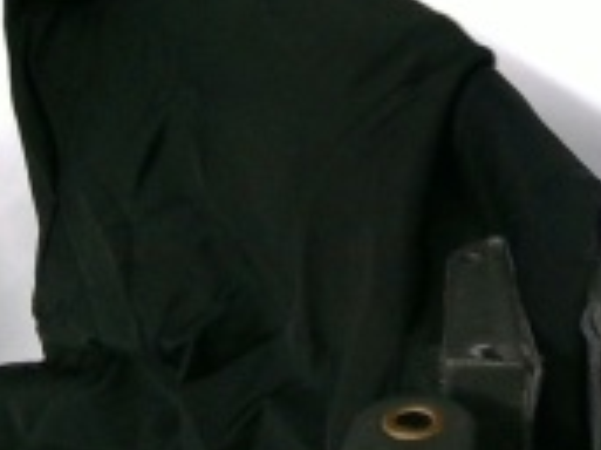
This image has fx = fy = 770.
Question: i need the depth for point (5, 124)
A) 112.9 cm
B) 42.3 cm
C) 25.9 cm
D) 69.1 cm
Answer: B)

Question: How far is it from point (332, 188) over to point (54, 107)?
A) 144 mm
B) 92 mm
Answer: B)

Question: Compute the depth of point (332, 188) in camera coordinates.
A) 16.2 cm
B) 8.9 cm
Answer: A)

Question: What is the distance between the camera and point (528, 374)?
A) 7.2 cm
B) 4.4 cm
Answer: A)

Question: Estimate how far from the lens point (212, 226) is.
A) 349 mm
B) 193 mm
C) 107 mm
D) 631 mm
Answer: B)

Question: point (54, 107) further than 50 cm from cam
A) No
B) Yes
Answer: A)

